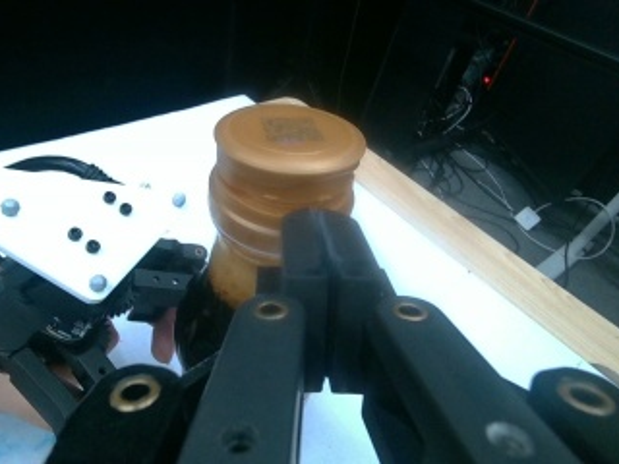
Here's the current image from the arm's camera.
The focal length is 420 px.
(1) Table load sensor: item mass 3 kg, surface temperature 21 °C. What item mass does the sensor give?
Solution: 3 kg
(2) I want the one farther from the camera, the spot at column 204, row 64 or the brown cap located at column 289, row 165.
Solution: spot at column 204, row 64
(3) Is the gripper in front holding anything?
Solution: No, its fingers don't appear to be holding anything.
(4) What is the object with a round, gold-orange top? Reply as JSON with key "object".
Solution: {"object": "jar"}
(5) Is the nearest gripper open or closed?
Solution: The gripper is closed.
